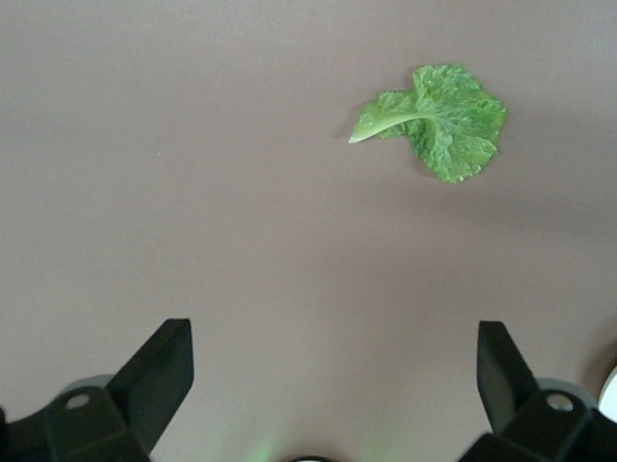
Q1. by how far is the leaf above or below the gripper axis in the wrist cam image
Reply in plain English.
A1. Around 77 millimetres up, I think.

Q2. In which direction and by how much should the end effector translate sideways to align with the leaf? Reply in plain English.
A2. It's 106 millimetres right.

Q3. How far off is the leaf from whoever took this picture? Reply in plain English.
A3. I'd estimate 542 millimetres.

